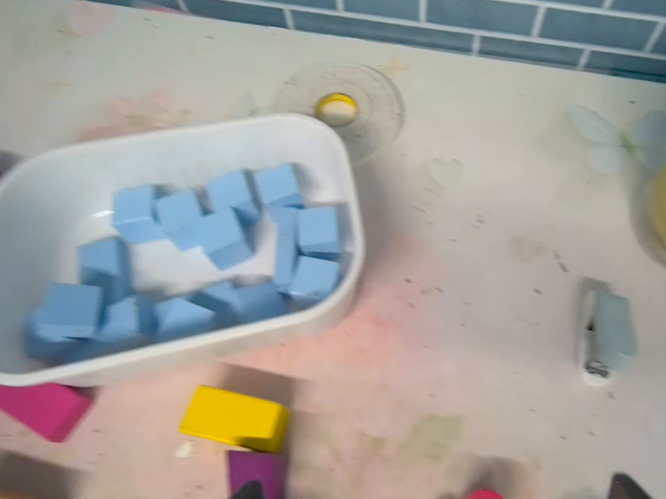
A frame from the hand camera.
- farther from camera (the bin at (139, 364) vs the blue blocks at (206, 244)): blue blocks
- real distance the blue blocks at (206, 244) to the small grey stapler at (607, 331) (centimeters): 30.4
- farther one between the surface at (152, 112) and the small grey stapler at (607, 331): surface at (152, 112)
- the surface at (188, 38) farther than the surface at (457, 491) by (centimeters): 24.2
- the surface at (504, 23) or the surface at (204, 395) in front: surface at (204, 395)
- the surface at (47, 441) depth value (centimeters): 34.3
- camera depth of the surface at (156, 99) (centimeters): 48.6
